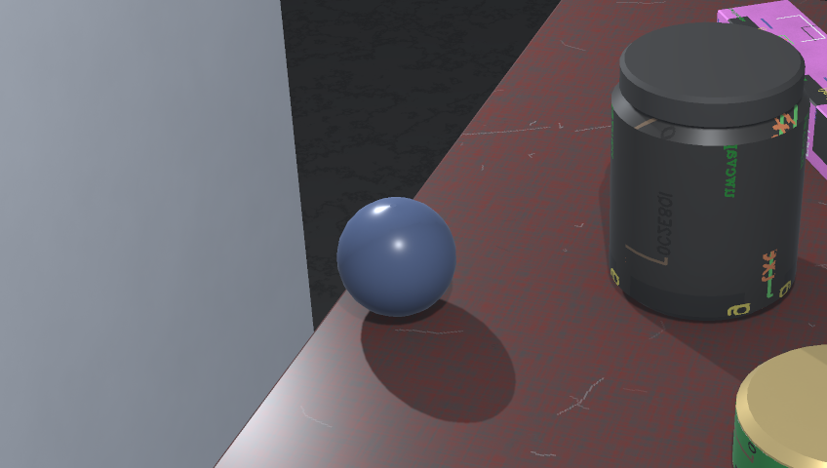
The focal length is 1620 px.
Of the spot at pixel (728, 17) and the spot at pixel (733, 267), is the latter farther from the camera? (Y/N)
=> N
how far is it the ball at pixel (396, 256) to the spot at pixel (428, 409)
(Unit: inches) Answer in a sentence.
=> It comes to 2.8 inches.
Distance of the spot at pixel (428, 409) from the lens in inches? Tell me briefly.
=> Somewhere near 27.2 inches.
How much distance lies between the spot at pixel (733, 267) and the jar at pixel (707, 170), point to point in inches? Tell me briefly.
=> Close to 2.0 inches.
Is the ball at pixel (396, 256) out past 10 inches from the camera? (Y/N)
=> Y
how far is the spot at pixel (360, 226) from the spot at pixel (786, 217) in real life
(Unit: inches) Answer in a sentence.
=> My estimate is 7.4 inches.
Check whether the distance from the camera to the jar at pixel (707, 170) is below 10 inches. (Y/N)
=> N
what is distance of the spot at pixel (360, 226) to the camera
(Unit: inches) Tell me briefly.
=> Maybe 28.6 inches.
